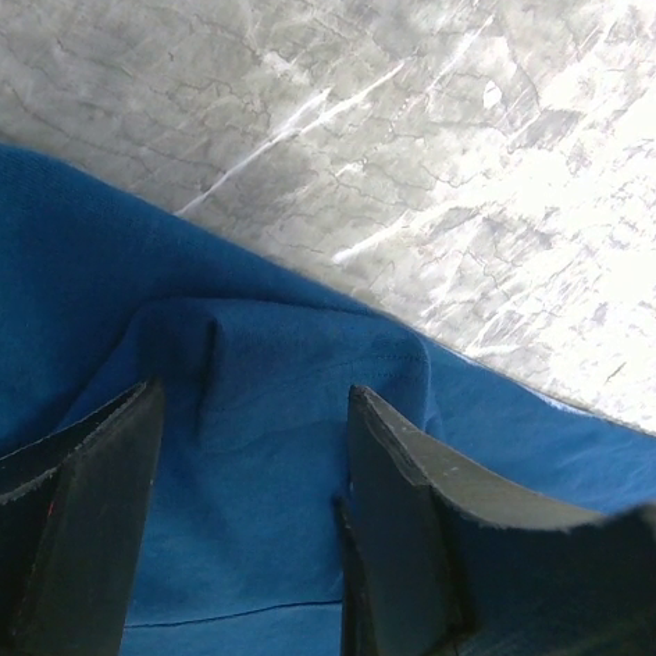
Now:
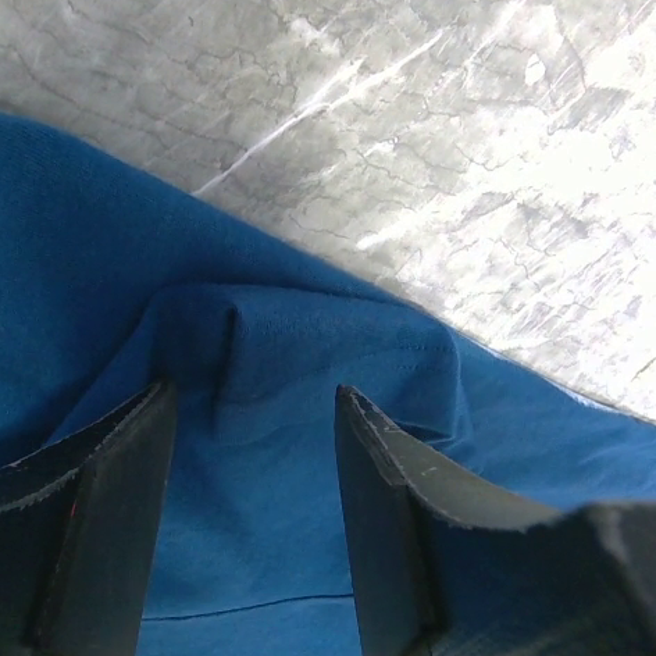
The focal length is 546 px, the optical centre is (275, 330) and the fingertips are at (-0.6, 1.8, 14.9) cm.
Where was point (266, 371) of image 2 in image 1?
[247, 381]
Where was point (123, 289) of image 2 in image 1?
[110, 304]
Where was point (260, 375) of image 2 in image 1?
[242, 384]
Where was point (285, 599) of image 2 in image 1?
[274, 606]
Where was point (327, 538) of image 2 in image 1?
[313, 546]
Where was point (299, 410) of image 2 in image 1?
[280, 418]
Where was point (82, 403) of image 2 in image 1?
[73, 412]
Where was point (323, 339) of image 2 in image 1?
[300, 350]
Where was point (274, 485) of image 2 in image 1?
[259, 493]
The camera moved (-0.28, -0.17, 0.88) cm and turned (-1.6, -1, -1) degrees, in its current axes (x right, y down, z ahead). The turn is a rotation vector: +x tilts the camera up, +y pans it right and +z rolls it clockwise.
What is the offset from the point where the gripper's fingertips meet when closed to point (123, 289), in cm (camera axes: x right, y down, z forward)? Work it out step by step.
In image 1: (110, 304)
Lens distortion: small
With the camera's turn undone = (110, 304) rotated by (1.6, 1, 1) degrees = (121, 286)
Parallax in y = 286 - 289 = -3 px, too small to triangulate
Estimated depth ≈ 13.3 cm
Right of the camera = (x - centre x) × depth / focal length = (123 - 275) × 13.3 / 546 = -3.7 cm
Down from the camera = (y - centre y) × depth / focal length = (289 - 330) × 13.3 / 546 = -1.0 cm
Offset = (right, down, depth) - fingertips = (-3.7, -1.0, 13.3) - (-0.6, 1.8, 14.9) = (-3.1, -2.8, -1.6) cm
Would the fingertips close on that exact spot? no
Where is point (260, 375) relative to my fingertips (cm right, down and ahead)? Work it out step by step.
In image 1: (242, 384)
Lens distortion: small
With the camera's turn undone = (242, 384) rotated by (1.6, 1, 1) degrees = (251, 368)
Parallax in x = 251 - 260 = -9 px, too small to triangulate
Estimated depth ≈ 15.6 cm
Right of the camera = (x - centre x) × depth / focal length = (260 - 275) × 15.6 / 546 = -0.4 cm
Down from the camera = (y - centre y) × depth / focal length = (375 - 330) × 15.6 / 546 = 1.3 cm
Offset = (right, down, depth) - fingertips = (-0.4, 1.3, 15.6) - (-0.6, 1.8, 14.9) = (0.2, -0.5, 0.7) cm
Would the fingertips close on that exact spot? maybe
